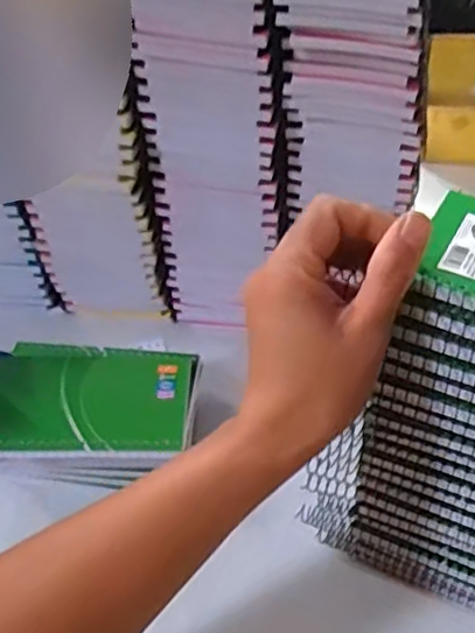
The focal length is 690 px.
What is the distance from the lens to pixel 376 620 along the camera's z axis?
39.6 centimetres

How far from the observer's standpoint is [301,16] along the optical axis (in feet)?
1.477

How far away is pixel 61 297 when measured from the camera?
2.021 ft

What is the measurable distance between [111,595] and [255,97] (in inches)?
12.92

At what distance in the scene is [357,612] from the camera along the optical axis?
40.1 cm

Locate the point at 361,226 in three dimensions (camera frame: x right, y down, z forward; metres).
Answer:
(0.055, -0.039, 0.307)

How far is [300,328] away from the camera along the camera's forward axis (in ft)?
0.961

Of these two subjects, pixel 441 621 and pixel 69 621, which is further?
pixel 441 621

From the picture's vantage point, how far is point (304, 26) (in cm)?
45.5

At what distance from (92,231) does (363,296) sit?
313 millimetres

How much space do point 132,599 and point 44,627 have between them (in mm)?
36

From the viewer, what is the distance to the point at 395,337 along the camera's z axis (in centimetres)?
31.1

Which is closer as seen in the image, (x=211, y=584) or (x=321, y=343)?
(x=321, y=343)

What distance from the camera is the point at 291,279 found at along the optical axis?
29.4 cm

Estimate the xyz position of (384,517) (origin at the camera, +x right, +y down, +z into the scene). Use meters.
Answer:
(0.087, 0.119, 0.390)

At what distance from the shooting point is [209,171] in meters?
0.519

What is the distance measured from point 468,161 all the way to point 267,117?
414 mm

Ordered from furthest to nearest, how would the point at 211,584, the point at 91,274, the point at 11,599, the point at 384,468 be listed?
the point at 91,274 → the point at 211,584 → the point at 384,468 → the point at 11,599

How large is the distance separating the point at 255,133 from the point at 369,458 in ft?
0.799

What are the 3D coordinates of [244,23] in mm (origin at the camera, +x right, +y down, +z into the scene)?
(7, -175, 451)

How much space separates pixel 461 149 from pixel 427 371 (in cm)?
55.3

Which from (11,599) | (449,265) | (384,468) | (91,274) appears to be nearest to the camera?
(11,599)

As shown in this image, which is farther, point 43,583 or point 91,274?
point 91,274
